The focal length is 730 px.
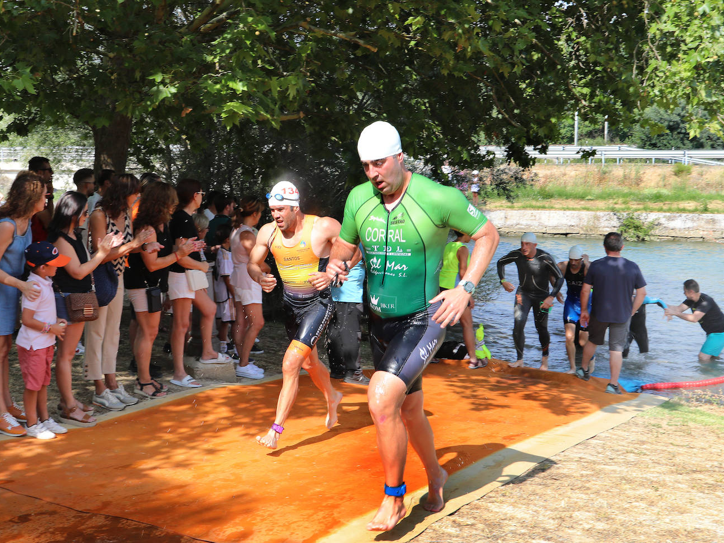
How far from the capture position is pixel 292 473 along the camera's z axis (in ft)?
16.8

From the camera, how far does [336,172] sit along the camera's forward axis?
12.2 m

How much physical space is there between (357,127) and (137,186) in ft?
11.2

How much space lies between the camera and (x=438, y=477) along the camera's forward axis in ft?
14.5

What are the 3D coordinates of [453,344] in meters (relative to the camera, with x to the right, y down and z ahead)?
(1.22, 0.97, 9.69)

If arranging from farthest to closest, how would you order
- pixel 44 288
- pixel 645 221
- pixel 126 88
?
1. pixel 645 221
2. pixel 126 88
3. pixel 44 288

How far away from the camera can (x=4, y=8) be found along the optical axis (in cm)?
642

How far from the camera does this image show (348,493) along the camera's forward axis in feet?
15.4

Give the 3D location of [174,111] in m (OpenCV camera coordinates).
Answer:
(-1.99, -1.71, 7.76)

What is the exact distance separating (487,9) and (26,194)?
18.5 ft

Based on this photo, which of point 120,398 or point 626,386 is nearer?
point 120,398

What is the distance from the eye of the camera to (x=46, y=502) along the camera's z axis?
4.59 meters

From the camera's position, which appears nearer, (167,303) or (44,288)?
(44,288)

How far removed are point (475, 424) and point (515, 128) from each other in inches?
189

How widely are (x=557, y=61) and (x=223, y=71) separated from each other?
482 cm

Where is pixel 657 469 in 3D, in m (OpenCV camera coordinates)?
(2.10, 1.41, 5.19)

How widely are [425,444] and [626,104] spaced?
6565 mm

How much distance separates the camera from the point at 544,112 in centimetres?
954

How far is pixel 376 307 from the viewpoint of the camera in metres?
4.34

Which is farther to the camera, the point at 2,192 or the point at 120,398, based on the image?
the point at 2,192

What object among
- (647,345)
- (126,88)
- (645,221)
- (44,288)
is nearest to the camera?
(44,288)

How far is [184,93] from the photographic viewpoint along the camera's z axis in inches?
298

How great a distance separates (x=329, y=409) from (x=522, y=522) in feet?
7.43
